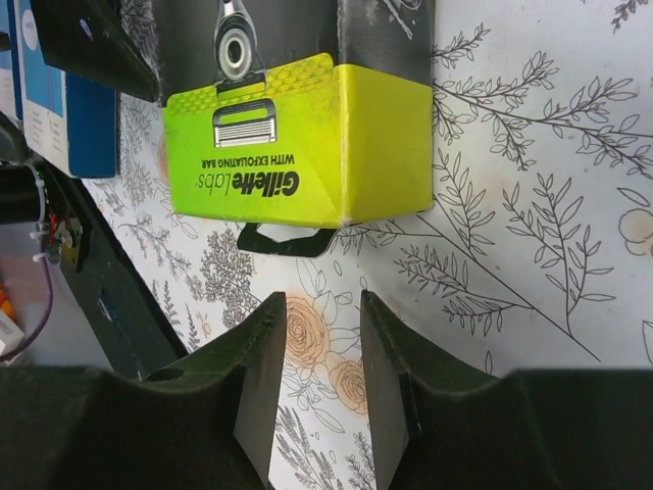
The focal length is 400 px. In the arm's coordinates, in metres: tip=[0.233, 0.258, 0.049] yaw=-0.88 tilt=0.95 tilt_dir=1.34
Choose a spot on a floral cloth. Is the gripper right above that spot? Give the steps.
Floral cloth: at (524, 270)
Where the gripper would land: (376, 282)
Offset right in the image ≈ 0.060 m
Offset up in the image ≈ 0.014 m
Image right, in the arm's axes = (cos(yaw), sin(yaw)) = (cos(-0.88), sin(-0.88)) = (0.637, -0.771)
Image up, in the arm's axes = (-sin(yaw), cos(yaw)) = (0.771, 0.637)
Move = offset right · image right + offset up · image up = 0.060 · (0.637, -0.771) + 0.014 · (0.771, 0.637) = (0.049, -0.037) m
New position = tip + move = (0.233, 0.258) + (0.049, -0.037) = (0.282, 0.221) m
Distance to move = √(0.049² + (-0.037)²) = 0.061 m
Lined up (within 0.02 m)? 0.061 ≥ 0.02, so no
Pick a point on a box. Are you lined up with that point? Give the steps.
Box: at (296, 101)
Where the gripper would land: (376, 282)
Offset right in the image ≈ 0.006 m (measured parallel to the ground, though from here the point appears left of the landing spot)
Offset up in the image ≈ 0.068 m
Image right, in the arm's axes = (cos(yaw), sin(yaw)) = (cos(-0.88), sin(-0.88)) = (0.637, -0.771)
Image up, in the arm's axes = (-sin(yaw), cos(yaw)) = (0.771, 0.637)
Move = offset right · image right + offset up · image up = 0.006 · (0.637, -0.771) + 0.068 · (0.771, 0.637) = (0.056, 0.039) m
New position = tip + move = (0.233, 0.258) + (0.056, 0.039) = (0.289, 0.297) m
Distance to move = √(0.056² + 0.039²) = 0.068 m
Lined up (within 0.02 m)? 0.068 ≥ 0.02, so no
